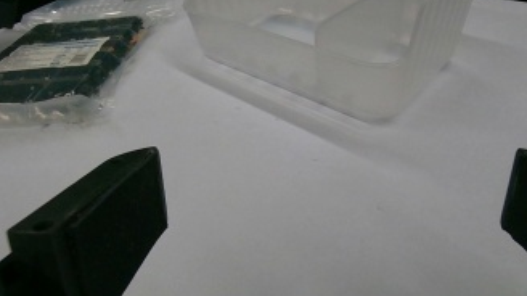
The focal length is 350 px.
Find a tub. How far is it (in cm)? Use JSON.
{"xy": [331, 26], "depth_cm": 24.4}
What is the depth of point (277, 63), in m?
0.272
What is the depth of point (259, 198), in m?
0.208
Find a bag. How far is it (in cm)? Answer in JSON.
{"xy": [50, 57], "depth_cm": 33.3}
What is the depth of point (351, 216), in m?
0.194
